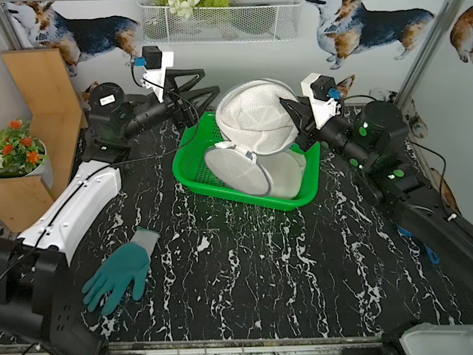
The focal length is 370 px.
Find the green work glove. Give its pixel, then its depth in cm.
(125, 262), 91.1 cm
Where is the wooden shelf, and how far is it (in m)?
(45, 85), 1.050 m
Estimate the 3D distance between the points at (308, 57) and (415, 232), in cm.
71.8
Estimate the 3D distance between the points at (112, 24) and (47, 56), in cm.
19.4
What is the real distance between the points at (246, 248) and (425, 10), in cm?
81.3
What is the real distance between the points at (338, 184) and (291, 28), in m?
0.453
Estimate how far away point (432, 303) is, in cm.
84.5
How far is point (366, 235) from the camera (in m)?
0.949
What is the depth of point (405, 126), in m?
0.544
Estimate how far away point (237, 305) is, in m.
0.845
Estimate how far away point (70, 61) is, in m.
1.130
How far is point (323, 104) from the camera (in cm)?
59.6
